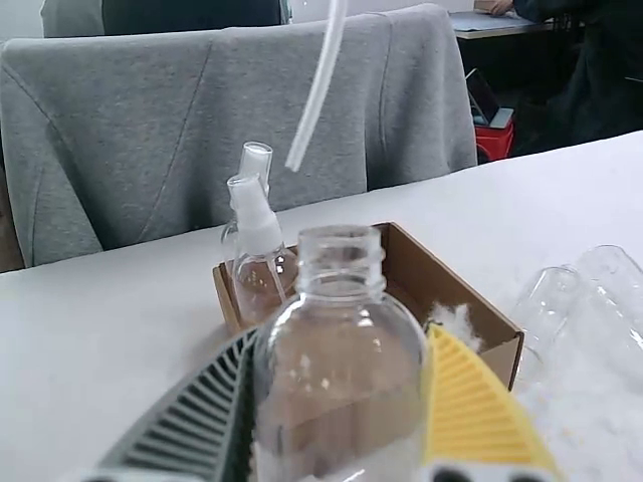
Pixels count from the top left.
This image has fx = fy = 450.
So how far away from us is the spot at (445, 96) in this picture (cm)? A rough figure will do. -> Close to 56cm.
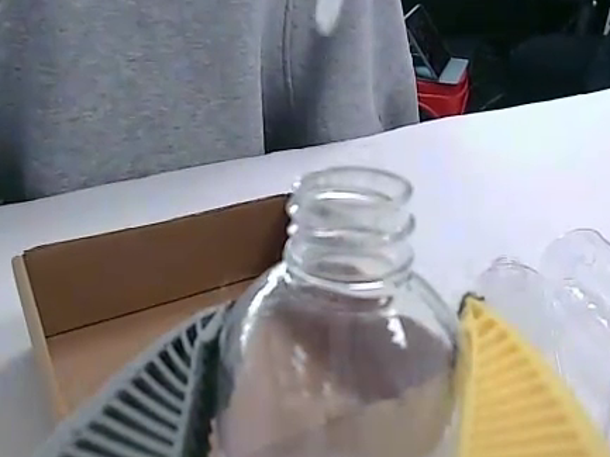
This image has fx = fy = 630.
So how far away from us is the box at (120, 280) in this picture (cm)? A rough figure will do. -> Close to 34cm.
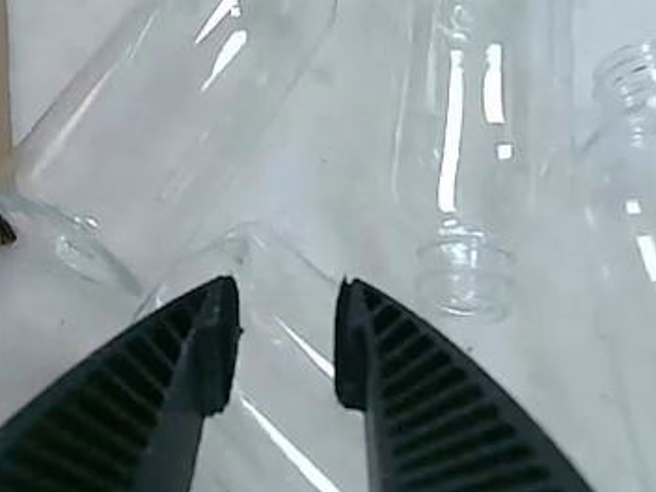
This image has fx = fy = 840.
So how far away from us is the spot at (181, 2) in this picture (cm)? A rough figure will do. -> Close to 24cm.
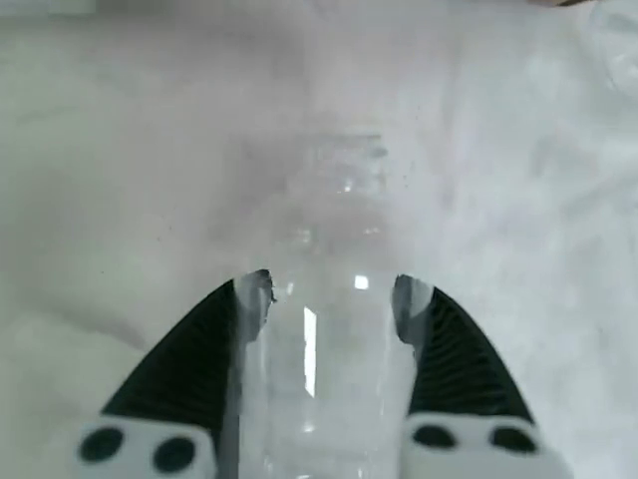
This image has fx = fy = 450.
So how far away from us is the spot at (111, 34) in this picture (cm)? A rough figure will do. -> Close to 13cm.
